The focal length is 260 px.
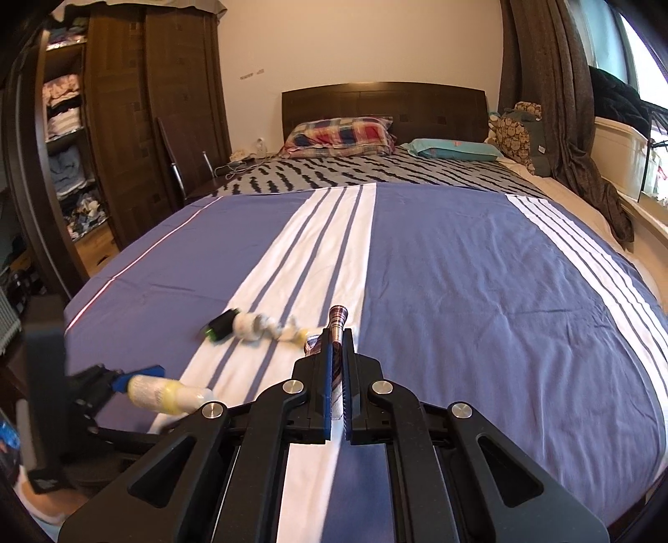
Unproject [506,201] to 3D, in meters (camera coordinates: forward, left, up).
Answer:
(0.643, -0.532, 0.227)

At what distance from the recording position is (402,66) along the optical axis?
128.0 cm

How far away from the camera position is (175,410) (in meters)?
0.156

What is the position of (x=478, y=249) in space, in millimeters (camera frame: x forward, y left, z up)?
(424, -268, 47)

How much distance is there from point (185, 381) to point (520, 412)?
357mm

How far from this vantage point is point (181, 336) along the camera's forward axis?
0.310 metres

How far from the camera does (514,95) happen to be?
1098mm

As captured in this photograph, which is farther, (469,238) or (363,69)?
(363,69)

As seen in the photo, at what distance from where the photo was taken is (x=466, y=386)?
8.17 inches

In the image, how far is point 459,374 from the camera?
0.222 m

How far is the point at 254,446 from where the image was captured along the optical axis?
0.052 meters

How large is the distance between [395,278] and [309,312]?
0.135 m

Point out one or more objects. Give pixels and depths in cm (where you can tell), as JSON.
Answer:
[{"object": "wooden wardrobe", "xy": [125, 125]}, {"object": "shiny pink-brown wrapper", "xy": [336, 330], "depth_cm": 11.6}, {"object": "dark headboard", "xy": [384, 105], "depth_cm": 143.1}]

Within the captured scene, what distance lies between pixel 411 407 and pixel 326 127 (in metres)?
1.556

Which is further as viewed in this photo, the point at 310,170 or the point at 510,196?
the point at 310,170

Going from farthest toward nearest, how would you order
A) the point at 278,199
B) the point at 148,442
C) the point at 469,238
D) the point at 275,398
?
the point at 278,199 > the point at 469,238 > the point at 148,442 > the point at 275,398

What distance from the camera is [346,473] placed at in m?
0.158

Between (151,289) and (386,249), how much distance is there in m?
0.457
